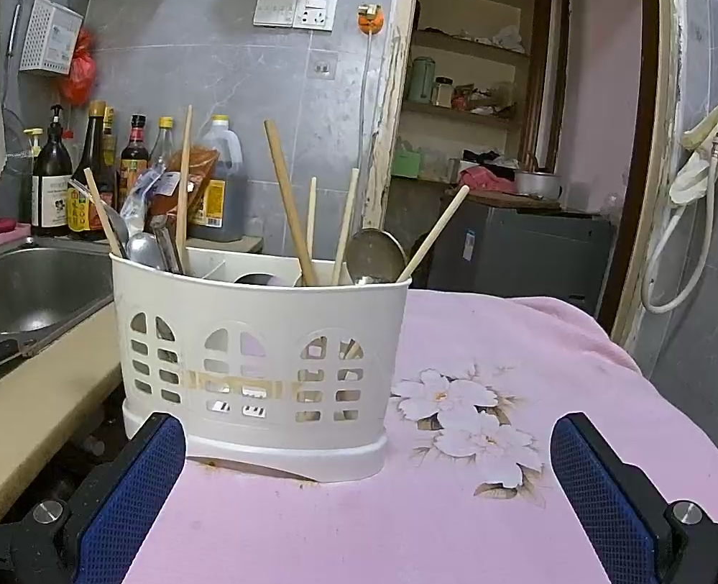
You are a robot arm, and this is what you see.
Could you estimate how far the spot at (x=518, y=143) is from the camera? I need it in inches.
Estimated at 82.0 in.
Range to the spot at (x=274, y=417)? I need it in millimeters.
I'd estimate 248 mm.
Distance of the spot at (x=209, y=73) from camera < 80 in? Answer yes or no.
yes
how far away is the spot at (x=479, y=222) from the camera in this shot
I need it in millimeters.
1347 mm from the camera.
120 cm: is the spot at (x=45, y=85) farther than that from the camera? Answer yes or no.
no
